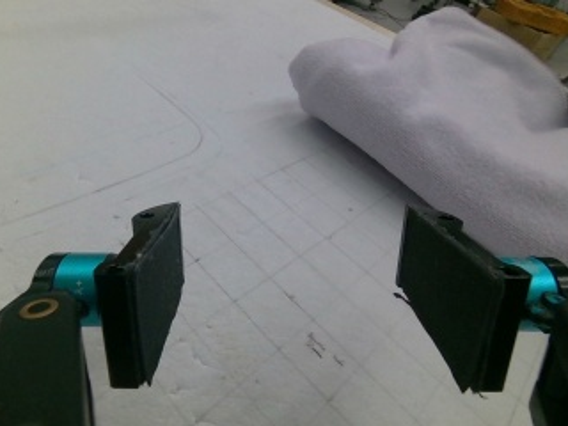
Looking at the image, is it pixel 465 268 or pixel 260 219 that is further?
pixel 260 219

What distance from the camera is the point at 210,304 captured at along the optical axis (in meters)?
0.143

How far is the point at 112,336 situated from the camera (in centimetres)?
6.6

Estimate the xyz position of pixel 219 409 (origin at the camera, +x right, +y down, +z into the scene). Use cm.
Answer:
(-2.0, 6.1, 11.8)

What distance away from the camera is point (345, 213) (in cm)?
20.3

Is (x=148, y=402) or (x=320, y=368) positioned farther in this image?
(x=320, y=368)

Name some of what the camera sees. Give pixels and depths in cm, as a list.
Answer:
- towel (481, 125): 21.8 cm

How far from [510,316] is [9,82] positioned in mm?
257

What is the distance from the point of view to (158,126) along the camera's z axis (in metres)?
0.214

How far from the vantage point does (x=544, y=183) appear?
18.8 cm

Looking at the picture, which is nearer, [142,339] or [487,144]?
[142,339]

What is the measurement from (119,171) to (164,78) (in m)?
0.103

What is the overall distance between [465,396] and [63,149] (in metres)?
0.203

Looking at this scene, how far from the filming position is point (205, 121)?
23.0 centimetres

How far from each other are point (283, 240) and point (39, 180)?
0.367 ft

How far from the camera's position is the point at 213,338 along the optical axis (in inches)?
5.26

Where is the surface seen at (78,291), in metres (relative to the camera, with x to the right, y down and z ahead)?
(-0.038, 0.015, 0.069)

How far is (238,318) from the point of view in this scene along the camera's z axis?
5.58 inches
